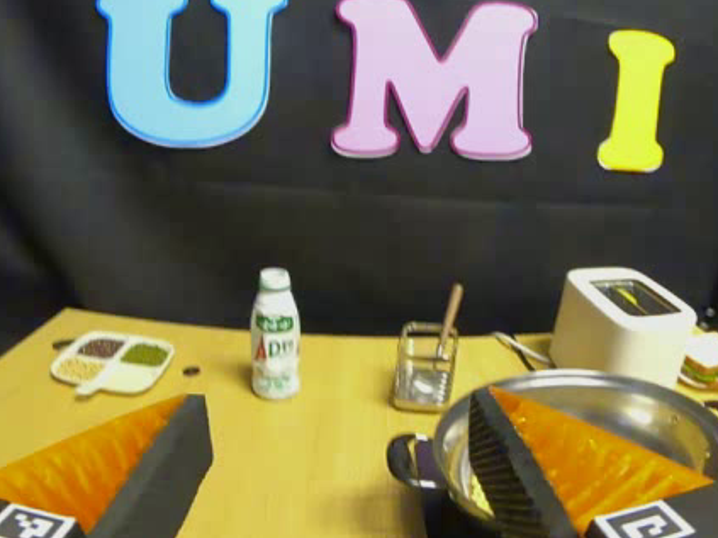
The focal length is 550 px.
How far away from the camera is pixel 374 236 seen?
906 millimetres

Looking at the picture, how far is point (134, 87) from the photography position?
0.782 m

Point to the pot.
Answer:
[605,421]

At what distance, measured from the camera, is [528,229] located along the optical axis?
3.039 ft

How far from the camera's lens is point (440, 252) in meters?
0.923

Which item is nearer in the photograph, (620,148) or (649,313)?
(649,313)

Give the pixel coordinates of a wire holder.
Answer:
(425, 367)

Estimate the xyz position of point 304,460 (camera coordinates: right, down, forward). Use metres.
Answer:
(-0.058, 0.255, 0.590)

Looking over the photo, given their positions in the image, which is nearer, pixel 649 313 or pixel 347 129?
pixel 649 313

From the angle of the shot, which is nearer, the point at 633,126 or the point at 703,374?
the point at 703,374

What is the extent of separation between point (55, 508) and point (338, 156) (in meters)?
0.820

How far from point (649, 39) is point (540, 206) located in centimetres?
43.6

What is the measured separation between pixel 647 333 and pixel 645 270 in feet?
1.459

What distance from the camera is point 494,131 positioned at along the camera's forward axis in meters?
0.873

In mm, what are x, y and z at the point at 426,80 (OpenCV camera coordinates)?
(116, -348, 839)

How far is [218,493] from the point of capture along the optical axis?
0.522 metres

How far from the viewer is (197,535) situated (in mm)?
452

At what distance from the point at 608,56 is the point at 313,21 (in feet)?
1.802

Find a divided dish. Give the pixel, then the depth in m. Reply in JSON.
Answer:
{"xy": [112, 360], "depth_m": 0.735}

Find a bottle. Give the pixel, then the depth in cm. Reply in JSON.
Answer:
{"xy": [274, 333], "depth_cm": 68.3}

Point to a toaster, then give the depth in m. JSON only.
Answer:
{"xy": [625, 321], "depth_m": 0.605}

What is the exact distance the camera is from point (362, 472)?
574 mm
